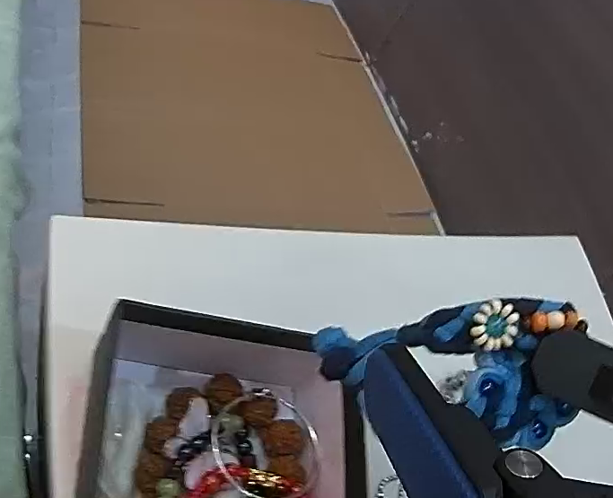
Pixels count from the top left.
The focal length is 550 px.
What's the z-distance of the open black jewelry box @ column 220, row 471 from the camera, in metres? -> 0.217 m.
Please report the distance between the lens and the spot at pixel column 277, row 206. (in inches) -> 36.9 in from the camera.
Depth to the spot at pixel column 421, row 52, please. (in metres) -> Approximately 1.137 m.
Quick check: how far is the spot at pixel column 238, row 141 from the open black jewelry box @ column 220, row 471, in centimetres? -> Best guess: 81.7 cm.
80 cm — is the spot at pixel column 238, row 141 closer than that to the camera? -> no
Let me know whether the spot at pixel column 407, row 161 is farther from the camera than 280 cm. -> no
